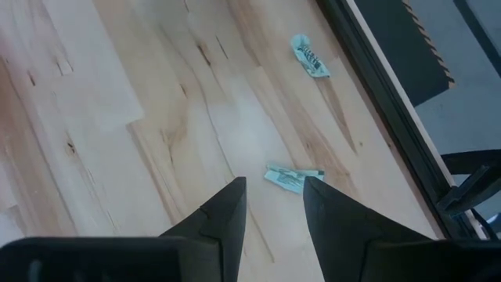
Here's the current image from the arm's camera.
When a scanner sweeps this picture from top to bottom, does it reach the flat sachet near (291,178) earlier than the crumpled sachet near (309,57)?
No
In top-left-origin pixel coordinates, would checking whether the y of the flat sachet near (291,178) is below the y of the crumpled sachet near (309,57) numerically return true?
No
